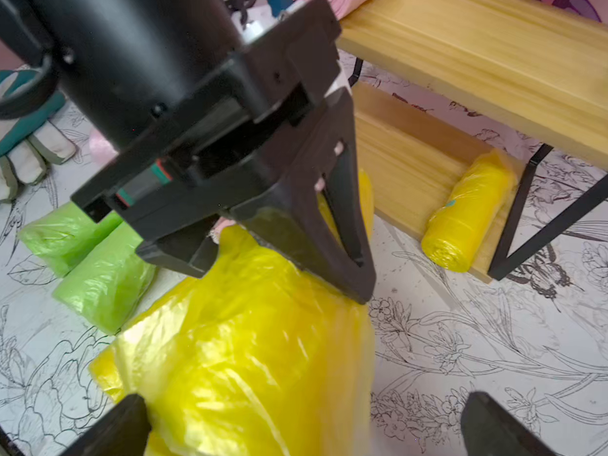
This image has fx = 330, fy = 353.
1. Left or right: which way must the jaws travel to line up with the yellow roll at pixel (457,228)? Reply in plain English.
Relative to the end effector, the yellow roll at pixel (457,228) falls on the right.
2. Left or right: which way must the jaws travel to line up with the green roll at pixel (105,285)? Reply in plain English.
Relative to the end effector, the green roll at pixel (105,285) falls on the left.
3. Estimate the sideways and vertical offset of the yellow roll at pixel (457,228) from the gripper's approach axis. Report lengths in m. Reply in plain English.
The in-plane displacement from the gripper axis to the yellow roll at pixel (457,228) amounts to 0.153 m right and 0.064 m down.
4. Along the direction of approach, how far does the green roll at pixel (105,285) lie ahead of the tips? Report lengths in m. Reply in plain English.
Measured along the approach axis, the fingertips are short of the green roll at pixel (105,285) by 0.167 m.
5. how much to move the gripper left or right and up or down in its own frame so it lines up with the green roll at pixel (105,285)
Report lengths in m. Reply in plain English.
In the gripper's frame, pointing the fingers straight at the green roll at pixel (105,285) calls for a shift of 0.172 m left and 0.081 m down.
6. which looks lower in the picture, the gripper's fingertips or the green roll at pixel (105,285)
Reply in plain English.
In the picture, the gripper's fingertips appear lower than the green roll at pixel (105,285).
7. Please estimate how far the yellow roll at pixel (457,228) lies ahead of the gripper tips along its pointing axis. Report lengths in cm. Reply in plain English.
Depth-wise, along the approach, the yellow roll at pixel (457,228) lies in front of the fingers by 23.8 cm.
